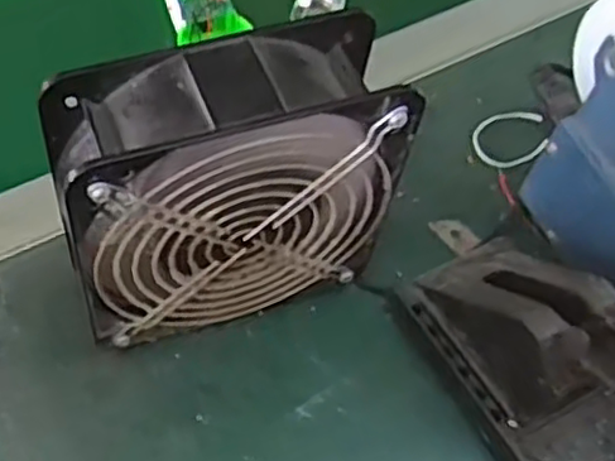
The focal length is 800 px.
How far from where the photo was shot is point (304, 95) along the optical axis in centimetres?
31.6

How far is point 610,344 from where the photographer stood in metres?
0.37

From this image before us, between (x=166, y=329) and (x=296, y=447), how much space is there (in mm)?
89

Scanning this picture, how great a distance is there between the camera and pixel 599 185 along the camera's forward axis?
16.48 inches

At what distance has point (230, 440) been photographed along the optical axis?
1.264 ft

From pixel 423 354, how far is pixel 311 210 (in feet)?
0.37

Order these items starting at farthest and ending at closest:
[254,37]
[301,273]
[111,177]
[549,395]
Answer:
1. [301,273]
2. [549,395]
3. [254,37]
4. [111,177]

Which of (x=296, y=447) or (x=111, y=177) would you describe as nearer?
(x=111, y=177)

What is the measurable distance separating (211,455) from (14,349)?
115 millimetres

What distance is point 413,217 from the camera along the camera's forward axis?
0.48 meters

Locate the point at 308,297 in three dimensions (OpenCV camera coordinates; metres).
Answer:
(0.000, 0.036, 0.433)

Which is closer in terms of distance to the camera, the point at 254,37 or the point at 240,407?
the point at 254,37

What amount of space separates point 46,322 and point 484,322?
218 millimetres

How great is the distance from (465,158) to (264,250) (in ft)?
0.61

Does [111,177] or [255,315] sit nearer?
[111,177]

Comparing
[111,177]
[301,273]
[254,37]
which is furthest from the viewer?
[301,273]

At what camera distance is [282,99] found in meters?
0.31

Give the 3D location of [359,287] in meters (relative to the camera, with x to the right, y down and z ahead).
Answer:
(0.027, 0.031, 0.440)

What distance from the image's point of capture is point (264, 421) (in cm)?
39.4

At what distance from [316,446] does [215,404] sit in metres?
0.05

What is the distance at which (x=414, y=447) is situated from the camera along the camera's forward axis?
1.306 feet

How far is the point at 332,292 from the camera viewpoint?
43.6 centimetres

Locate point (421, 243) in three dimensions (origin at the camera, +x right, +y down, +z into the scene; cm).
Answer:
(6.3, 0.7, 46.8)
